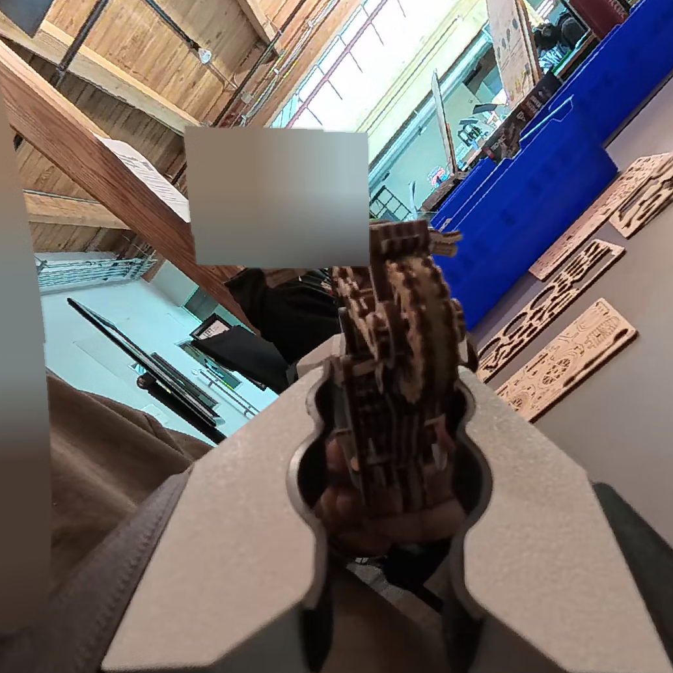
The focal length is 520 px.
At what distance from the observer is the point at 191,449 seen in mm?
417

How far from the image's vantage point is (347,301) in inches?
5.60

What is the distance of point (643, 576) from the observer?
0.066 m

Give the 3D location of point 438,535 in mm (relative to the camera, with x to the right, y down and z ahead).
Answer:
(51, 100, 245)

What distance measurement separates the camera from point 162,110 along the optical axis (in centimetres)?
496.8

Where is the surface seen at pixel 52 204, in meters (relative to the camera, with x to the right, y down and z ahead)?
(-2.298, -1.020, 4.847)

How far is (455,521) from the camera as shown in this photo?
0.243m

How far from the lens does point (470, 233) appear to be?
2.131ft

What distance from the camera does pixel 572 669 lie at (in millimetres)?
55

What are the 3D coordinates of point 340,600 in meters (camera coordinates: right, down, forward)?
(0.003, 0.163, 0.302)

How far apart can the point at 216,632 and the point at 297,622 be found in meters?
0.010

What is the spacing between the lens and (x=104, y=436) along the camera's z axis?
13.43 inches

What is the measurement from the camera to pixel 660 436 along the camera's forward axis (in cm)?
22.2
